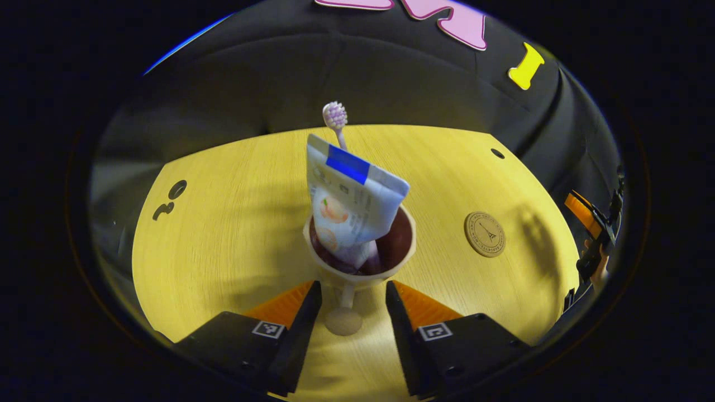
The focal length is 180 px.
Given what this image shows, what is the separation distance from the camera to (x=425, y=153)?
13.57 inches

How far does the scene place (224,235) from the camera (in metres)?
0.19

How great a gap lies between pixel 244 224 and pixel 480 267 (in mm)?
341

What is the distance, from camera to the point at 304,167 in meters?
0.28

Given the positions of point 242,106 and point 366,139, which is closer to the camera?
point 242,106

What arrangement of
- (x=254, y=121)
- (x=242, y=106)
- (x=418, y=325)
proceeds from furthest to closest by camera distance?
(x=254, y=121), (x=242, y=106), (x=418, y=325)

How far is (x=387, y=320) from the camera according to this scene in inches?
6.20

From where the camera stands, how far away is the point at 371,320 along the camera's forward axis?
0.16 metres

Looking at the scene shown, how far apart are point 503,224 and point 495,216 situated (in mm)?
27

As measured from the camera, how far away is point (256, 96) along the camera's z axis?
219 millimetres

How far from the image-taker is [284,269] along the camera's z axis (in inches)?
7.17

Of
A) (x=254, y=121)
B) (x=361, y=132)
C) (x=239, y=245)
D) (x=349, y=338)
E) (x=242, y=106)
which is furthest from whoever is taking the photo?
(x=361, y=132)

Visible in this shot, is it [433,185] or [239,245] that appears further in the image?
[433,185]

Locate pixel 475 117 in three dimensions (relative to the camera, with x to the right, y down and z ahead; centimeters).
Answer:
(35.6, -30.5, 38.7)

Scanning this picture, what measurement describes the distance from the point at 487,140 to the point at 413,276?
58.5 centimetres

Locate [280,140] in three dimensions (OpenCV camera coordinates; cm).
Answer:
(-15.8, -15.6, 32.4)

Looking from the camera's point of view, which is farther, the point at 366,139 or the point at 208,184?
the point at 366,139

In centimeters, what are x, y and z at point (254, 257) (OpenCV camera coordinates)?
(-12.3, 7.0, 18.4)

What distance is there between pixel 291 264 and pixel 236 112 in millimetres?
318

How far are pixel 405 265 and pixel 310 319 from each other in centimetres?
13.7

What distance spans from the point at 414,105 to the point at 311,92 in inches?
8.93

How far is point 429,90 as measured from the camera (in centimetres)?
28.5
